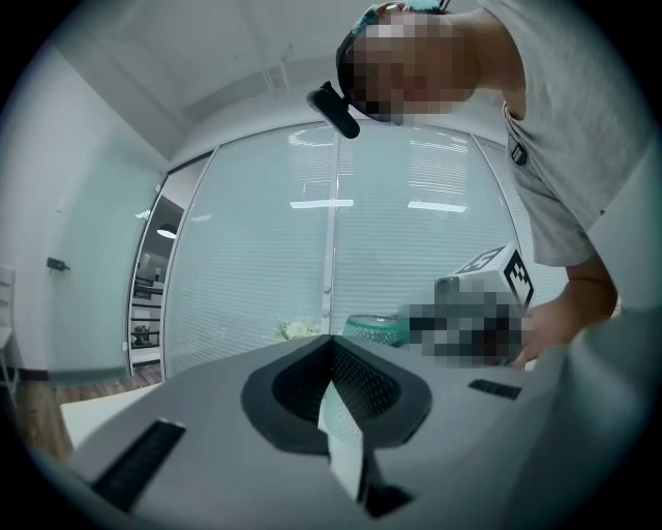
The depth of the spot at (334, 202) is 30 in.
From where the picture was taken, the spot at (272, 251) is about 29 in away.
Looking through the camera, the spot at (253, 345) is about 25 in away.
